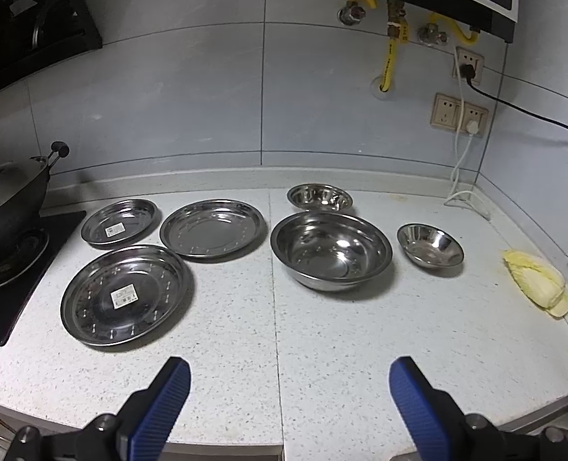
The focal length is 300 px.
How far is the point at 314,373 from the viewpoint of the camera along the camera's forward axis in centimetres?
32.6

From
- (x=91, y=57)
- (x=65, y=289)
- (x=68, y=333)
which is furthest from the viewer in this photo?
(x=91, y=57)

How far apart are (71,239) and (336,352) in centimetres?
58.1

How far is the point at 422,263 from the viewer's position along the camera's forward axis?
1.604ft

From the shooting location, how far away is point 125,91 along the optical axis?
0.554 metres

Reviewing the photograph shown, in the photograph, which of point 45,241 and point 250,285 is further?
point 45,241

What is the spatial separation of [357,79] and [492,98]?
351 mm

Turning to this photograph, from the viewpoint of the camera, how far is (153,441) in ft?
0.217

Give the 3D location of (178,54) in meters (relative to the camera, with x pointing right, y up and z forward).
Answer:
(-0.216, 0.376, 0.531)

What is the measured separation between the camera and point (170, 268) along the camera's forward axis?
462 millimetres

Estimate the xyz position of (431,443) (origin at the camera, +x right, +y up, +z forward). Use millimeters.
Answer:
(43, -59, 63)

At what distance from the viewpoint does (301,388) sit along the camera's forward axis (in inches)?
12.16

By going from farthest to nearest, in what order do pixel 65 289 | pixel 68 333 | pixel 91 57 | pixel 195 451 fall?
pixel 91 57 > pixel 65 289 > pixel 68 333 > pixel 195 451

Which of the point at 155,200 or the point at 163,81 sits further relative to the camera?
the point at 155,200

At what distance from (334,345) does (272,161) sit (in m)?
0.462

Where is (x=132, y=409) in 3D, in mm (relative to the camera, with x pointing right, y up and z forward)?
(-45, -50, 69)

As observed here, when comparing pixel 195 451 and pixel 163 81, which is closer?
pixel 195 451

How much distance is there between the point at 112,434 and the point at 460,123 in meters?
0.842

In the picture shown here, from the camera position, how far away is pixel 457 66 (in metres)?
0.559

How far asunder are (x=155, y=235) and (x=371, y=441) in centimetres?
50.6

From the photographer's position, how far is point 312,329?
38.4 cm

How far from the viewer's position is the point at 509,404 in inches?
10.49

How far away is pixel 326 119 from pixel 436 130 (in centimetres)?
28.5
